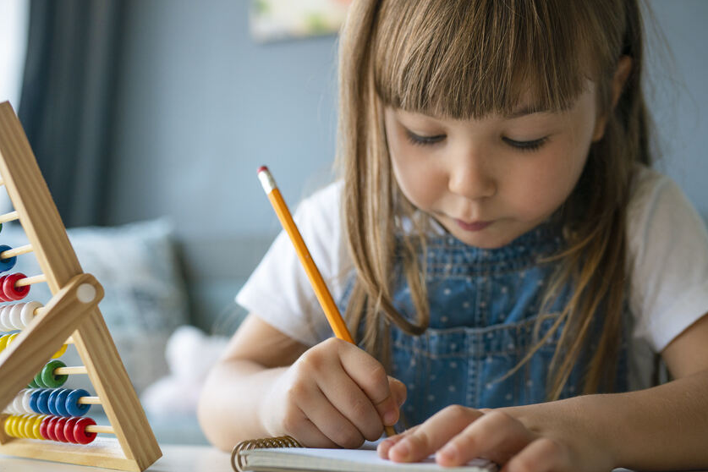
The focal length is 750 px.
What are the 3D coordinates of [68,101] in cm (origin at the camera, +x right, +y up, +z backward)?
(-102, 48, -266)

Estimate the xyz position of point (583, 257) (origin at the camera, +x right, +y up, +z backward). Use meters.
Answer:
(0.28, -0.03, -0.93)

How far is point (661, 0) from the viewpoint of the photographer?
203cm

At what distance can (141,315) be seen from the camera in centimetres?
210

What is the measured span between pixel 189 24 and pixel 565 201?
84.0 inches

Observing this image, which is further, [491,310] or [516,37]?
[491,310]

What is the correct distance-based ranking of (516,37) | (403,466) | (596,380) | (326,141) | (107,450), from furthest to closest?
1. (326,141)
2. (596,380)
3. (516,37)
4. (107,450)
5. (403,466)

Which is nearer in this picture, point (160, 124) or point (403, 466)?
point (403, 466)

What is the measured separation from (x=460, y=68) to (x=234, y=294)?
1.71 meters

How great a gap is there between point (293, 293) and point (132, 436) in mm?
432

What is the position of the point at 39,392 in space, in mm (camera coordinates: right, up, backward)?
(-263, -131, -627)

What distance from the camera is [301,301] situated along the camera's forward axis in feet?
3.16

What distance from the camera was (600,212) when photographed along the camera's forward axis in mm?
921

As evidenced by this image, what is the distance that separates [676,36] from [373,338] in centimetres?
152

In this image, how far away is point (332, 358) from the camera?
0.58m

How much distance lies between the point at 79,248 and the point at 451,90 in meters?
1.62

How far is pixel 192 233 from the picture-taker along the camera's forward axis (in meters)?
2.68

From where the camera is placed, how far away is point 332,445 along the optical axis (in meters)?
0.60

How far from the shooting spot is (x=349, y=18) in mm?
823

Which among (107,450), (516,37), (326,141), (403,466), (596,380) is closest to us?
(403,466)

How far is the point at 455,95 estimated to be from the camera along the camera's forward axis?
0.70m

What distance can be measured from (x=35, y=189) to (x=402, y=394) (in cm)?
31

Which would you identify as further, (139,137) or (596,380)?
(139,137)
